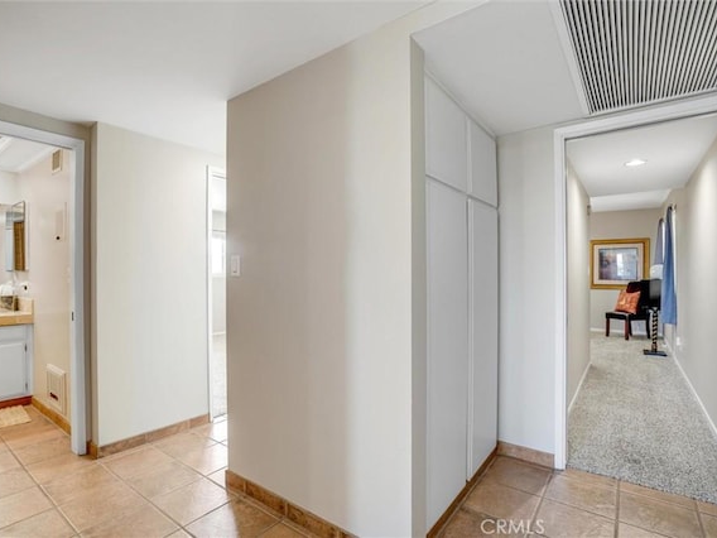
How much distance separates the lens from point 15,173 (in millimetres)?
3799

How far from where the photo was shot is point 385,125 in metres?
1.61

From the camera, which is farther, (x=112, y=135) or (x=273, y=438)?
(x=112, y=135)

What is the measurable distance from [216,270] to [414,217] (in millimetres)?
6045

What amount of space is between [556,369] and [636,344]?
5.10m

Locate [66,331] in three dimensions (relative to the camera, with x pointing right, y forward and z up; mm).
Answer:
(-2344, 3017, -500)

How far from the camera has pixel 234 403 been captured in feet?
7.30

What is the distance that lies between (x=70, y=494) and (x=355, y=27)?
9.26 feet

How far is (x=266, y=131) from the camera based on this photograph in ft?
6.78

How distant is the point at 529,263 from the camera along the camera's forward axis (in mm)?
2594

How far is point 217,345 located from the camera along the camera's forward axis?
6.27m

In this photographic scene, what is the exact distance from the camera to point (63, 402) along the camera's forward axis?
9.74 ft

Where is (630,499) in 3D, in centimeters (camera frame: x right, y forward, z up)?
(147, 215, -124)

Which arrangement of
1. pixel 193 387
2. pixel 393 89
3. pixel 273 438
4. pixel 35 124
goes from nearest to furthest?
pixel 393 89, pixel 273 438, pixel 35 124, pixel 193 387

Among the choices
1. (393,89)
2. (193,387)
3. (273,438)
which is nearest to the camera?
(393,89)

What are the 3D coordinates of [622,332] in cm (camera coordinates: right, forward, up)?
(489, 736, -118)

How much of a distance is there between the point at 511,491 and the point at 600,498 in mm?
457

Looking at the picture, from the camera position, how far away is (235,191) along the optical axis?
2231mm

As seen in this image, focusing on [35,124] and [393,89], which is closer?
[393,89]

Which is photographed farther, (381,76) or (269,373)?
(269,373)

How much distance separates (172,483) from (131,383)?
0.81m

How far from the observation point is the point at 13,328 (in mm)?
3464

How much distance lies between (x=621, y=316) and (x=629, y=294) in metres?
0.46
